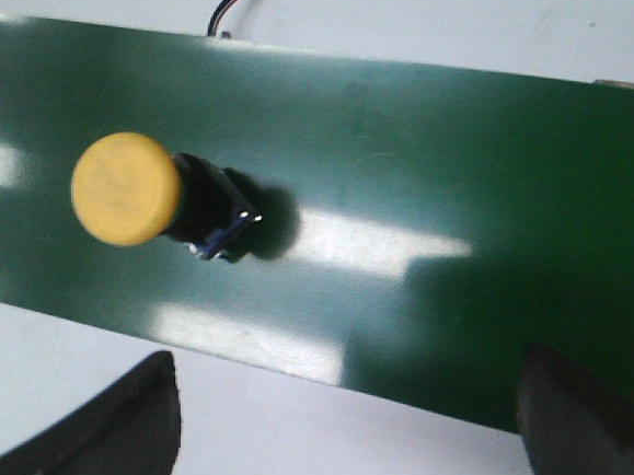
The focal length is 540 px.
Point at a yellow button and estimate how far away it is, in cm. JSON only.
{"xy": [125, 184], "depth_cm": 12.9}
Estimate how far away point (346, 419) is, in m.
0.304
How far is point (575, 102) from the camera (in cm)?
22.4
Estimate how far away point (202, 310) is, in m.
0.248
